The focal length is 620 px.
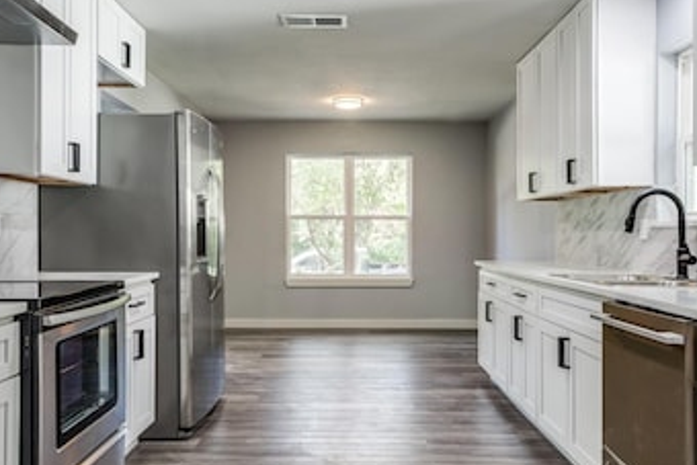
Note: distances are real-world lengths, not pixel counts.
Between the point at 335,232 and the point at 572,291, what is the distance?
15.8 feet

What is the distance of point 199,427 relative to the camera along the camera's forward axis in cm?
368

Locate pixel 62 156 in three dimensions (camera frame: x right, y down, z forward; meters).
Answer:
(-1.35, -0.36, 2.95)

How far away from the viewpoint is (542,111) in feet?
13.5

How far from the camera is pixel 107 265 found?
3.44 m

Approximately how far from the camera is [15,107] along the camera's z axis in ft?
8.88

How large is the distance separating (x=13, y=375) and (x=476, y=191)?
6.10 meters

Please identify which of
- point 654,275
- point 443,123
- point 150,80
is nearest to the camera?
point 654,275

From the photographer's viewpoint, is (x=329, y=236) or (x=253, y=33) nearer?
(x=253, y=33)

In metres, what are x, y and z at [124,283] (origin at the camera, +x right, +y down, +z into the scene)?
(-1.04, 0.24, 2.88)

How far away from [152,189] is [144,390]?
109 cm

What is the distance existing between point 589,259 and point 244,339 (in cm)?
377

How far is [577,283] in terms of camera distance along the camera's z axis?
106 inches

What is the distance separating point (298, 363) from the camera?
5369 millimetres

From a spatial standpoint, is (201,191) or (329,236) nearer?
(201,191)

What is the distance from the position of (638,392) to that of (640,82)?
1920 mm

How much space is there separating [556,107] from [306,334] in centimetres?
393

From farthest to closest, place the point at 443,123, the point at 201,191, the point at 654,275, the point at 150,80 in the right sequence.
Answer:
1. the point at 443,123
2. the point at 150,80
3. the point at 201,191
4. the point at 654,275

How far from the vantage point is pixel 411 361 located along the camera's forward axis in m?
5.44

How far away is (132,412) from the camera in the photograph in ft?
10.3

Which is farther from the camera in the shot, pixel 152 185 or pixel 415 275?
pixel 415 275

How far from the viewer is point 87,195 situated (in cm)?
344

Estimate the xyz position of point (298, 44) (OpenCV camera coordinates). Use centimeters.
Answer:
(-35, -133, 434)
